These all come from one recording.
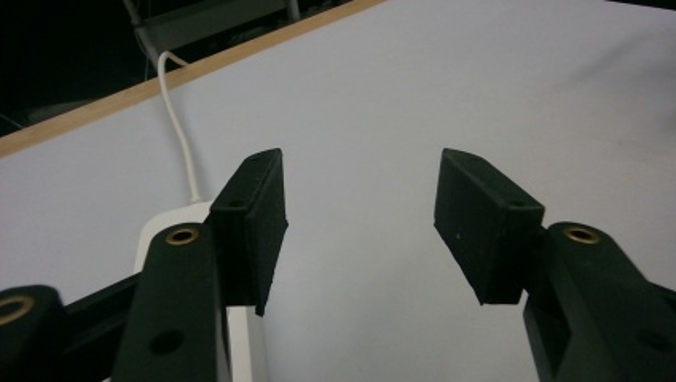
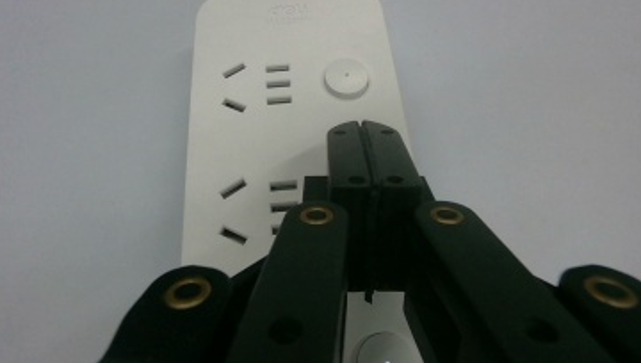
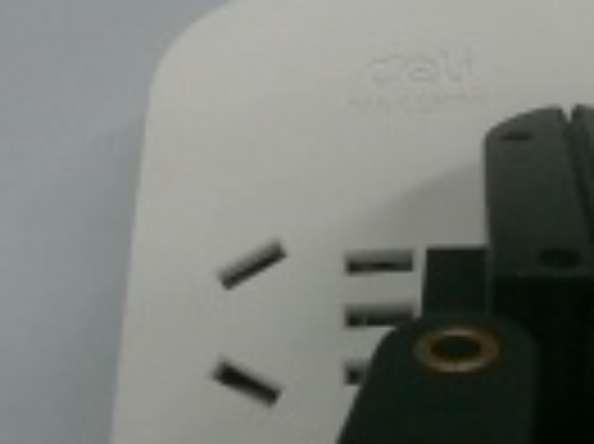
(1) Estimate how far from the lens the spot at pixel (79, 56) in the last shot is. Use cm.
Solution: 17.3
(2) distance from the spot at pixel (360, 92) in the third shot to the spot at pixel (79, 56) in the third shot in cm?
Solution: 6.5
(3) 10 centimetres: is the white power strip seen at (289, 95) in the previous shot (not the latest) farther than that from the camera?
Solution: yep
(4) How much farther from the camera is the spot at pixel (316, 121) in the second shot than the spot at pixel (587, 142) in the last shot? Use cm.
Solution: 2.6
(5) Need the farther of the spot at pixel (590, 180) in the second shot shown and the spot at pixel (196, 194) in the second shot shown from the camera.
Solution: spot at pixel (590, 180) in the second shot shown
